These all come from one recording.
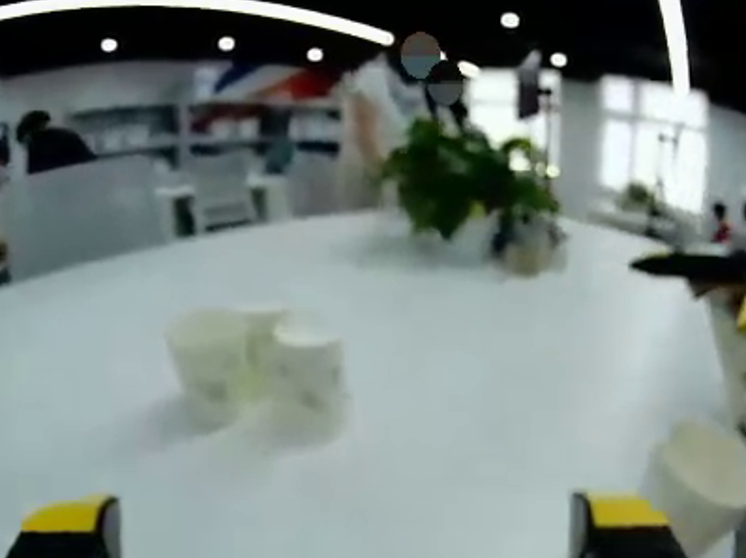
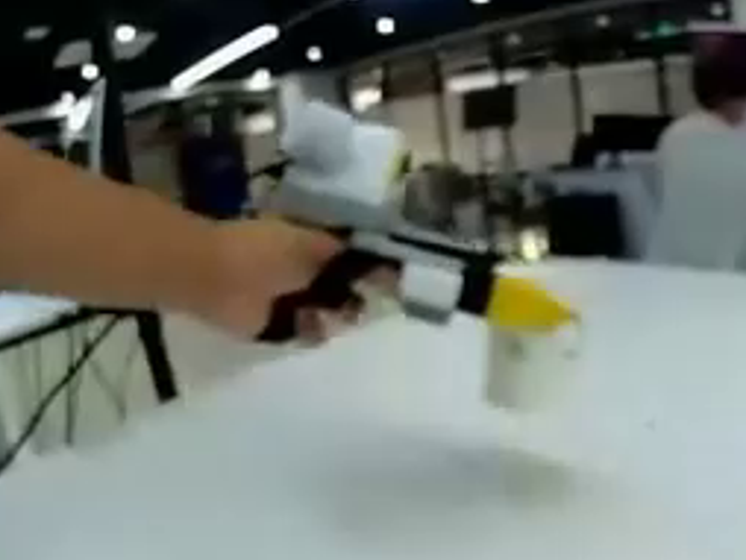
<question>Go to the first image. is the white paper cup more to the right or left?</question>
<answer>Left.</answer>
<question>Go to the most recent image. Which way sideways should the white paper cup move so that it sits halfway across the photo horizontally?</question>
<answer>Left.</answer>
